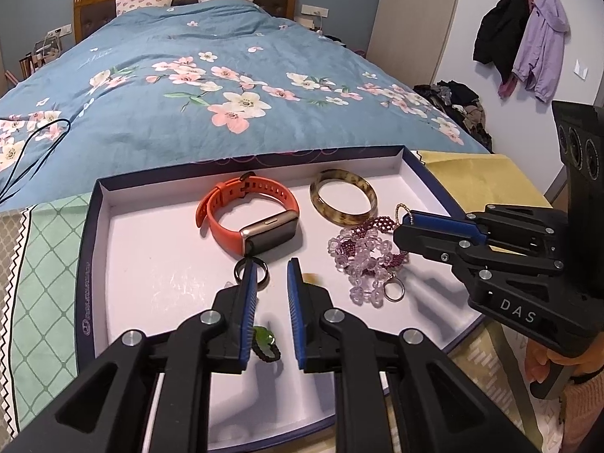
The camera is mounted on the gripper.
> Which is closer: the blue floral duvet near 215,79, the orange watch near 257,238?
The orange watch
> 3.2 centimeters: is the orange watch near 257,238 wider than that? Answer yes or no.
Yes
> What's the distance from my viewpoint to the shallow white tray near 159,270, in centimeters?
16 centimeters
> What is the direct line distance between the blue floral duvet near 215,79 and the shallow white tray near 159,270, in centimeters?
50 centimeters
